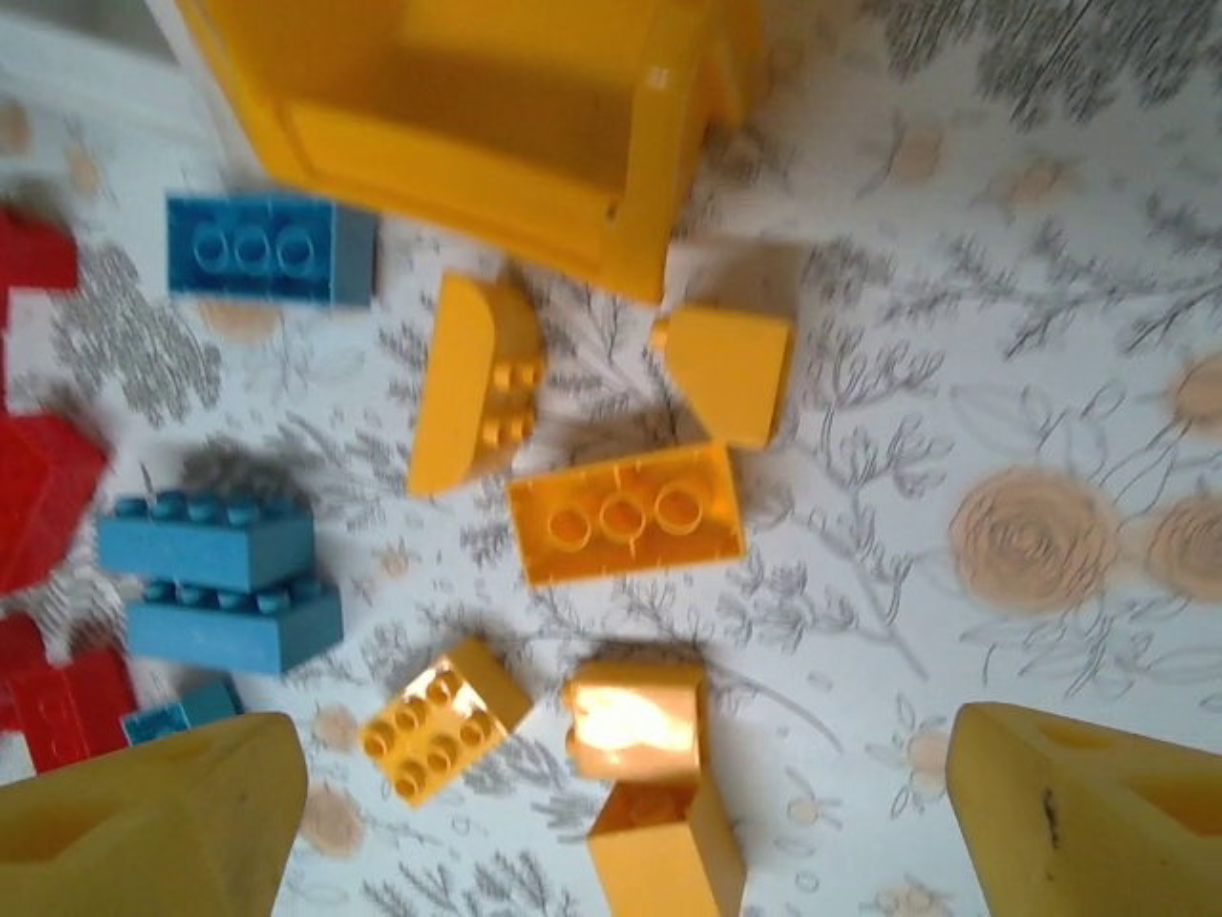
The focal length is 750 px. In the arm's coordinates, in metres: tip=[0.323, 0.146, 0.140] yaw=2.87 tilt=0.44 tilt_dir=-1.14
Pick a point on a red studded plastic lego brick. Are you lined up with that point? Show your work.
Red studded plastic lego brick: at (35, 249)
Where the gripper would land: (741, 551)
Error right in the image ≈ -0.247 m
Error up in the image ≈ 0.096 m
Image right, in the arm's axes = (cos(yaw), sin(yaw)) = (cos(2.87), sin(2.87)) = (-0.963, 0.268)
Image up, in the arm's axes = (-sin(yaw), cos(yaw)) = (-0.268, -0.963)
Move = error right · image right + error up · image up = -0.247 · (-0.963, 0.268) + 0.096 · (-0.268, -0.963) = (0.212, -0.159) m
Goal = tip + move = (0.323, 0.146) + (0.212, -0.159) = (0.535, -0.013) m
Length of the move = √(0.212² + (-0.159)²) = 0.265 m
Lined up (within 0.02 m)? 0.265 ≥ 0.02, so no
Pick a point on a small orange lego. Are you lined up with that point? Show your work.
Small orange lego: at (464, 705)
Where the gripper would land: (741, 551)
Error right in the image ≈ -0.085 m
Error up in the image ≈ -0.054 m
Image right, in the arm's axes = (cos(yaw), sin(yaw)) = (cos(2.87), sin(2.87)) = (-0.963, 0.268)
Image up, in the arm's axes = (-sin(yaw), cos(yaw)) = (-0.268, -0.963)
Move = error right · image right + error up · image up = -0.085 · (-0.963, 0.268) + (-0.054) · (-0.268, -0.963) = (0.096, 0.029) m
Goal = tip + move = (0.323, 0.146) + (0.096, 0.029) = (0.419, 0.175) m
Length of the move = √(0.096² + 0.029²) = 0.100 m
Lined up (within 0.02 m)? 0.100 ≥ 0.02, so no
